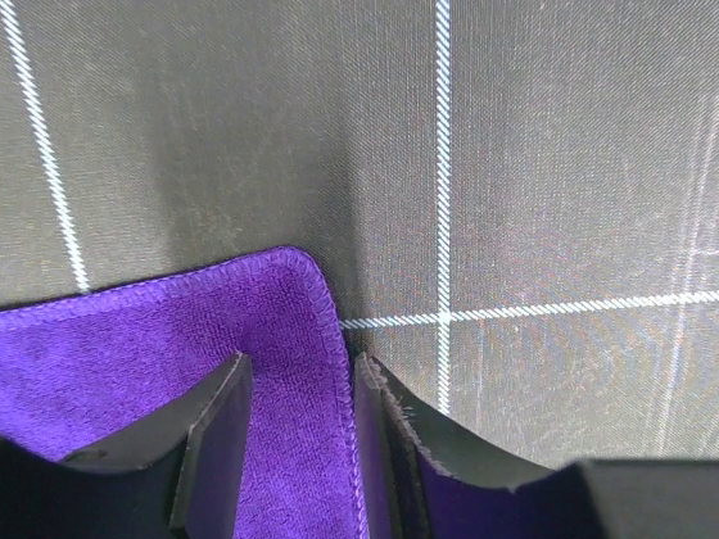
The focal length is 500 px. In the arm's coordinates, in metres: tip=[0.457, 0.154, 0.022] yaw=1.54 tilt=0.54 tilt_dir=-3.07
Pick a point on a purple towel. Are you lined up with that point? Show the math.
Purple towel: at (55, 375)
Spot straight below the gripper: (301, 364)
Gap right in the image ≈ -0.078 m
Gap up in the image ≈ -0.006 m
Image right, in the arm's axes = (cos(yaw), sin(yaw)) = (cos(1.54), sin(1.54)) = (0.031, 1.000)
Image up, in the arm's axes = (-sin(yaw), cos(yaw)) = (-1.000, 0.031)
Move = gap right · image right + gap up · image up = -0.078 · (0.031, 1.000) + (-0.006) · (-1.000, 0.031) = (0.004, -0.078) m
New position = tip + move = (0.457, 0.154) + (0.004, -0.078) = (0.461, 0.076) m
Distance to move = √(0.004² + (-0.078)²) = 0.078 m
Lined up (within 0.02 m)? 0.078 ≥ 0.02, so no
